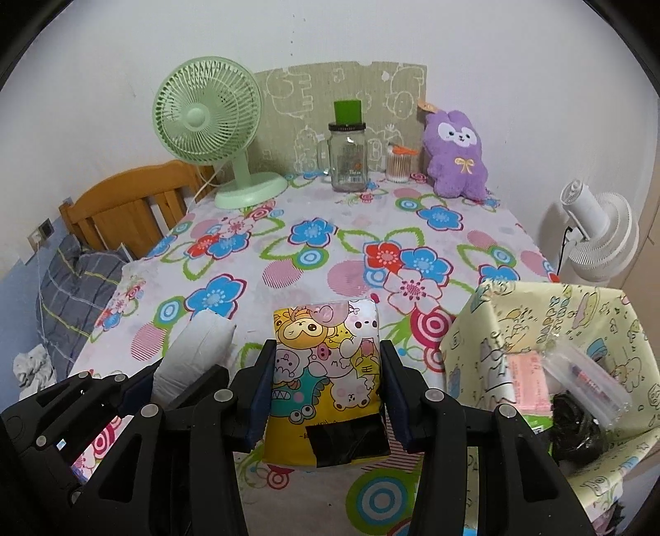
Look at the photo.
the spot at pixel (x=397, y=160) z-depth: 18.9 inches
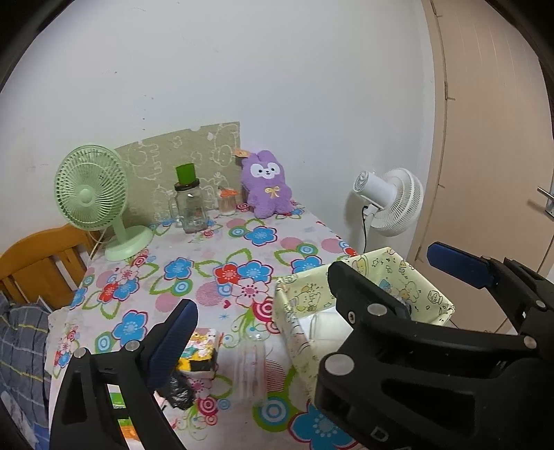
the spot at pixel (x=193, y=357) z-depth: 9.5 inches
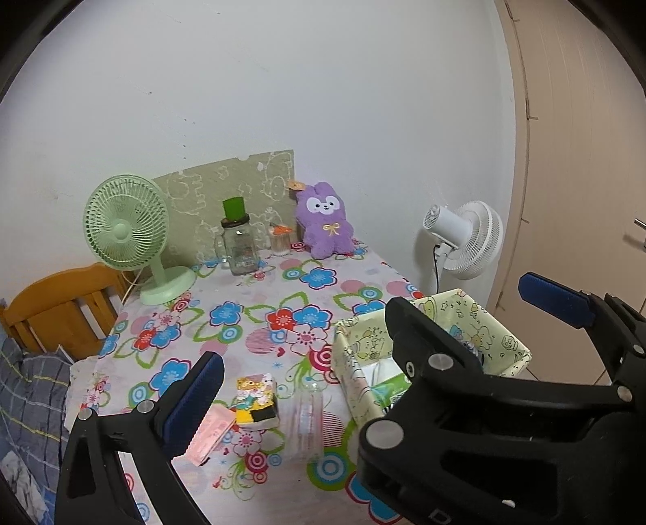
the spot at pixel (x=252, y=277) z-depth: 23.2 inches
